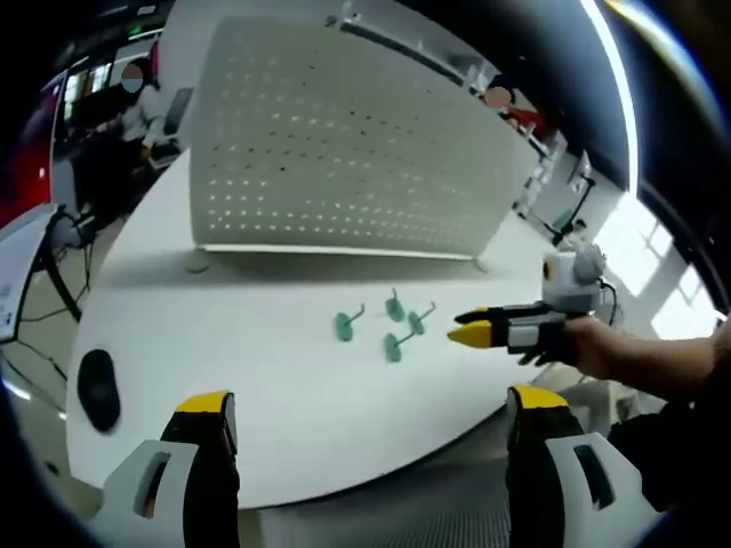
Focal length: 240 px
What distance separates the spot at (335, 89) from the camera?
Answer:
250 millimeters
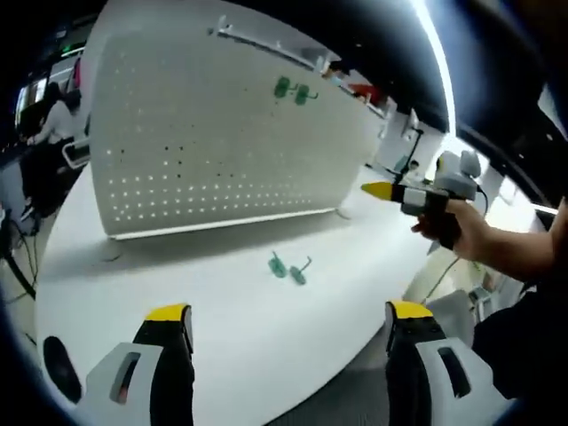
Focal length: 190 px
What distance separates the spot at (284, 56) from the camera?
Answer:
1870 millimeters
